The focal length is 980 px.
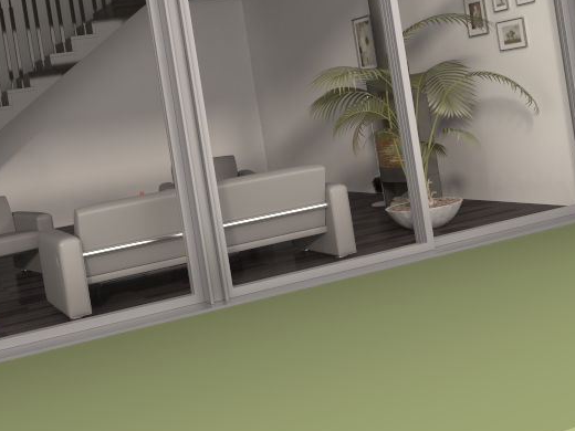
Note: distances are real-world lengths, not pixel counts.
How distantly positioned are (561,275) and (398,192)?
4.00 meters

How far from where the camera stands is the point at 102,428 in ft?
13.5

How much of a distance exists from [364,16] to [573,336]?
650 cm

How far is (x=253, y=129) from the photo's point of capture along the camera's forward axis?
1347 cm

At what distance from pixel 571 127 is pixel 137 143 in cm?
662

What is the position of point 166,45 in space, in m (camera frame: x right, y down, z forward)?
(-0.76, -1.06, 6.03)

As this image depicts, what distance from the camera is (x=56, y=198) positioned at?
12.4 m

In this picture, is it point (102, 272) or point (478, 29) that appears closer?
point (102, 272)

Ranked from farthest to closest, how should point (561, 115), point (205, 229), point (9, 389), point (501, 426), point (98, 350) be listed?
point (561, 115) → point (205, 229) → point (98, 350) → point (9, 389) → point (501, 426)

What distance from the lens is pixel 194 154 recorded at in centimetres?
609

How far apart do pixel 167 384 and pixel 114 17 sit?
781cm

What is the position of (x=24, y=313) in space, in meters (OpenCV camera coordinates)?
(-1.84, 0.68, 6.92)

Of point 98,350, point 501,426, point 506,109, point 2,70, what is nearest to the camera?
point 501,426

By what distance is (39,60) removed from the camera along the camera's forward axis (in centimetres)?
1197

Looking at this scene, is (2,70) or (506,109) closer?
(506,109)

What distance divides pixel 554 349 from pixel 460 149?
5.11 metres

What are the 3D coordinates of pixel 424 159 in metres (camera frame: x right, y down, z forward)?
(1.09, -0.45, 7.84)

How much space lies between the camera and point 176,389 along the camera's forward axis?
450cm

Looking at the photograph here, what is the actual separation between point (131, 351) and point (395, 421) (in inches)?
81.3

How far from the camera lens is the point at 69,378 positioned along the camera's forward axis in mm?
4979

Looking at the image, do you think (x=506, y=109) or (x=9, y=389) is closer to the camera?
(x=9, y=389)

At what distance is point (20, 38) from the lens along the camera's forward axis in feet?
39.8

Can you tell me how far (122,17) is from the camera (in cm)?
1164
